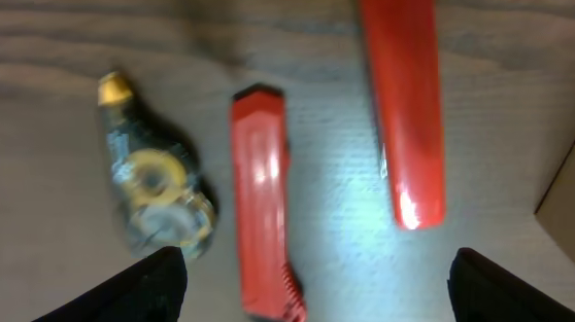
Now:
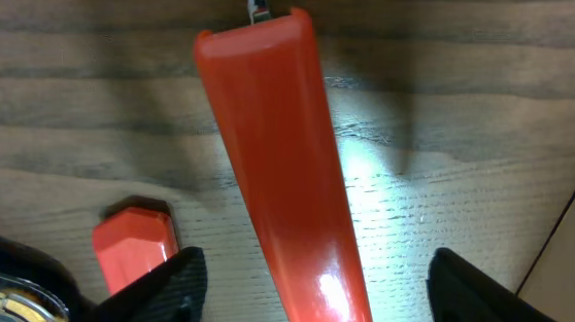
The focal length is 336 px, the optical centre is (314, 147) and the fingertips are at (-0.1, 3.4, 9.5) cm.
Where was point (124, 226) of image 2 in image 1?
[255, 102]
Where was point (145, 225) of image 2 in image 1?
[270, 102]
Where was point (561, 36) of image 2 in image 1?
out of view
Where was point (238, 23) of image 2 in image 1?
out of view
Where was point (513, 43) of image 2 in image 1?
out of view
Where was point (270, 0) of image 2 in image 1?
out of view
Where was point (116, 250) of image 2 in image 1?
[248, 120]
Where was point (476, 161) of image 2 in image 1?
[518, 70]
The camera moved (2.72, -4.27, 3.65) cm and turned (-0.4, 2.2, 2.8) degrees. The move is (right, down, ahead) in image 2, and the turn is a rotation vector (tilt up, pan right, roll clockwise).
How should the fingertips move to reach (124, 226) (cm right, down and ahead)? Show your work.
Match in image 1: (255, 102)
Lens distortion: small
With the camera's turn undone = (255, 102) rotated by (0.4, -2.2, -2.8) degrees = (239, 103)
Parallax in y = 103 - 226 = -123 px
Pixels from centre = 103 - 147 = -44 px
Depth = (focal length * move down - pixels from centre * move ahead) / parallax = (336 * (-4.27) - (-44) * 3.65) / (-123) = (-1434.72 - (-160.6)) / (-123) = -1274.12 / (-123) = 10.4 cm
Right of the camera = (x - centre x) * depth / focal length = (124 - 314) * 10.4 / 336 = -5.9 cm
Down from the camera = (y - centre y) * depth / focal length = (226 - 147) * 10.4 / 336 = 2.4 cm
From the fingertips = (right, down, depth) - fingertips = (-5.9, 2.4, 10.4) - (-0.1, 3.4, 9.5) = (-5.8, -1.0, 0.9) cm
If I closed now, would that point be between the fingertips? no
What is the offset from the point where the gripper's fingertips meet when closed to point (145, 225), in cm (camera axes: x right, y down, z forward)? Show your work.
Match in image 1: (270, 102)
Lens distortion: small
With the camera's turn undone = (270, 102) rotated by (0.4, -2.2, -2.8) degrees = (255, 102)
Parallax in y = 102 - 225 = -123 px
Pixels from centre = 102 - 147 = -45 px
Depth = (focal length * move down - pixels from centre * move ahead) / parallax = (336 * (-4.27) - (-45) * 3.65) / (-123) = (-1434.72 - (-164.25)) / (-123) = -1270.47 / (-123) = 10.3 cm
Right of the camera = (x - centre x) * depth / focal length = (145 - 314) * 10.3 / 336 = -5.2 cm
Down from the camera = (y - centre y) * depth / focal length = (225 - 147) * 10.3 / 336 = 2.4 cm
From the fingertips = (right, down, depth) - fingertips = (-5.2, 2.4, 10.3) - (-0.1, 3.4, 9.5) = (-5.1, -1.0, 0.8) cm
If I closed now, would that point be between the fingertips? no
